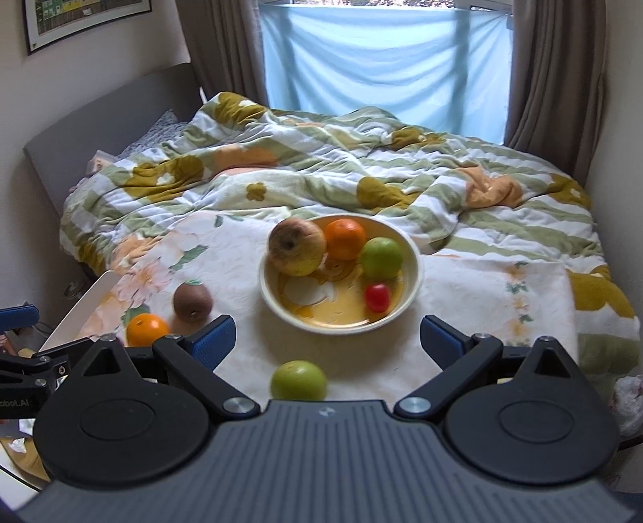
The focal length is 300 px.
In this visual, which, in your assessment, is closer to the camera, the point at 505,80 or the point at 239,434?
the point at 239,434

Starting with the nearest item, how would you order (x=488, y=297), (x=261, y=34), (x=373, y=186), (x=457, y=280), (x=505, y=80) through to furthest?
1. (x=488, y=297)
2. (x=457, y=280)
3. (x=373, y=186)
4. (x=505, y=80)
5. (x=261, y=34)

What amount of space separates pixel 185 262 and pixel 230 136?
827 mm

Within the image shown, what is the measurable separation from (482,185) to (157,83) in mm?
1572

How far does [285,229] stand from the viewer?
1.156ft

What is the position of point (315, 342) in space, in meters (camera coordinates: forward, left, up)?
(0.317, 0.011, -0.104)

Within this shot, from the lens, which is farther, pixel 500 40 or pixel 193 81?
pixel 193 81

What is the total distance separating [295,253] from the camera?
34.3cm

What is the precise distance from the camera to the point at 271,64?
1.43 meters

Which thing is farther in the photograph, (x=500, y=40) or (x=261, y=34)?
(x=261, y=34)

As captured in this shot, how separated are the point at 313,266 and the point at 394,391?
0.17 metres

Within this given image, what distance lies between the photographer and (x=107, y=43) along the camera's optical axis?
0.91m

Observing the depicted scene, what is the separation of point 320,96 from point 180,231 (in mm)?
1315

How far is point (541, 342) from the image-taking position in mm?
75

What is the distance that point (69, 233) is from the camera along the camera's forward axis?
2.644ft

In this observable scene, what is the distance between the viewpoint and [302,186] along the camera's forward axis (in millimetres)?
844

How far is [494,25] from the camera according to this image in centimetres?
90.9

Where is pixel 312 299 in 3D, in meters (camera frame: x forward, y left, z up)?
(0.356, 0.016, -0.062)

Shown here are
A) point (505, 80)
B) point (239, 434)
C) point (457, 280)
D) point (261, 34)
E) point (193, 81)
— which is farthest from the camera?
point (193, 81)

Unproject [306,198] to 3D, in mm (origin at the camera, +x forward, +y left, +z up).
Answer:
(835, 52, 138)

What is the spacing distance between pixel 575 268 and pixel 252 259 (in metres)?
0.74

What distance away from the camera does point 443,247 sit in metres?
0.67

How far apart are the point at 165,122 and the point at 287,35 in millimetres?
800
